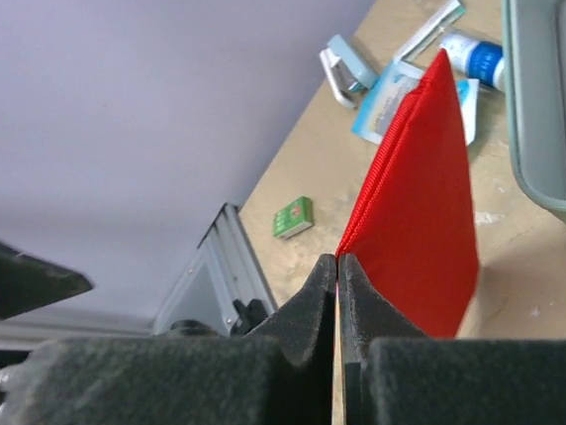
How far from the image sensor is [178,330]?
431 mm

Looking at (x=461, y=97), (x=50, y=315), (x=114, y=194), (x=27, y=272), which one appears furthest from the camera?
(x=50, y=315)

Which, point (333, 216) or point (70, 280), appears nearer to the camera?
point (70, 280)

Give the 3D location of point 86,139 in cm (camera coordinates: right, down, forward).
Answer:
(-24.0, -9.0, 56.8)

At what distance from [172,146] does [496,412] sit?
0.610 meters

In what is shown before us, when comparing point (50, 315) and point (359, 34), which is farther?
point (50, 315)

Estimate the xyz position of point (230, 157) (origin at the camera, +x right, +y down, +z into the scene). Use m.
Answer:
(-0.075, -0.081, 0.647)

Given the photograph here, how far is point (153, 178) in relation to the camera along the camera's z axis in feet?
2.072

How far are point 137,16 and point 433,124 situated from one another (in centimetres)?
41.8

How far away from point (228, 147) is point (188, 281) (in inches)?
9.74

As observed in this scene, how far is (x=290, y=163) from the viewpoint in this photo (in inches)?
23.39

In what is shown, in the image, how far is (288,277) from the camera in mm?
531

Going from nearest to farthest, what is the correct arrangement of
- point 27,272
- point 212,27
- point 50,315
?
point 27,272, point 212,27, point 50,315

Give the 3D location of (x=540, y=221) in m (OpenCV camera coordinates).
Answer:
(0.193, 0.007, 0.298)

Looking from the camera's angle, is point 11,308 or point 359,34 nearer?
point 11,308

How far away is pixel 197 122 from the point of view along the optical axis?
59.8 centimetres

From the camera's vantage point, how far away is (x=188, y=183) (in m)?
0.654

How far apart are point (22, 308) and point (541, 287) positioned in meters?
0.347

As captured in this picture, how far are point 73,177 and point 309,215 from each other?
1.024 ft

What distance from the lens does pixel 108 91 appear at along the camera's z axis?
542 mm

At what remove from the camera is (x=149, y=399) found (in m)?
0.033

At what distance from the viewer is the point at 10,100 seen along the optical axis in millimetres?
516

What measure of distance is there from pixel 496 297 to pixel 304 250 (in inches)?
9.86
